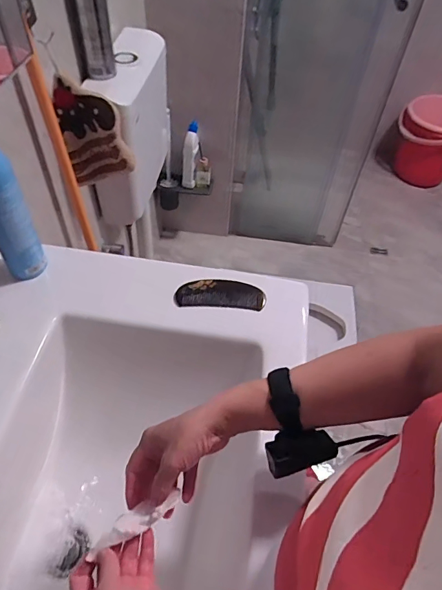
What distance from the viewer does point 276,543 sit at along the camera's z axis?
1.478 feet

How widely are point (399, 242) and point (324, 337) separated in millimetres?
614

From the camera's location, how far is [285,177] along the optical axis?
7.333 feet

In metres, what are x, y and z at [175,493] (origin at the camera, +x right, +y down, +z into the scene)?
(-0.050, 0.219, 0.464)

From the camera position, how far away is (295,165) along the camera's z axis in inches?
88.68

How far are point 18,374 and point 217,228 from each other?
4.346 feet

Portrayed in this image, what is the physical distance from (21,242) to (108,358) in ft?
0.712

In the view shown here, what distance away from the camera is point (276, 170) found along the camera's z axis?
2184 mm

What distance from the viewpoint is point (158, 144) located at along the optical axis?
4.832 ft

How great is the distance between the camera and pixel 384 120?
229.2cm

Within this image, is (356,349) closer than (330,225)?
Yes

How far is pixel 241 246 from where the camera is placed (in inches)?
73.56

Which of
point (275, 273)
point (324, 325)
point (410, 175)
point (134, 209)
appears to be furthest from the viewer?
point (410, 175)

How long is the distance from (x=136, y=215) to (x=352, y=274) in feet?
3.383

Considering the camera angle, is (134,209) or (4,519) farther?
(134,209)

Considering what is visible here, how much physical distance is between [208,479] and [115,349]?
0.246 m

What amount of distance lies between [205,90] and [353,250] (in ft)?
3.078

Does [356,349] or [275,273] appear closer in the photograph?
[356,349]

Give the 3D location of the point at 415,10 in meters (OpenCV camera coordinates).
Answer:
(0.817, -1.191, 1.763)

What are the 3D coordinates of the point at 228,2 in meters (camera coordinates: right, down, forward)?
(0.023, -0.886, 1.273)

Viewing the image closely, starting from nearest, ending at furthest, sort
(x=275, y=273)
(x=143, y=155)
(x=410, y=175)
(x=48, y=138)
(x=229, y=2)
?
(x=48, y=138) < (x=229, y=2) < (x=143, y=155) < (x=275, y=273) < (x=410, y=175)

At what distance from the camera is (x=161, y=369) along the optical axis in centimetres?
66.1

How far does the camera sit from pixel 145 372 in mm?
665
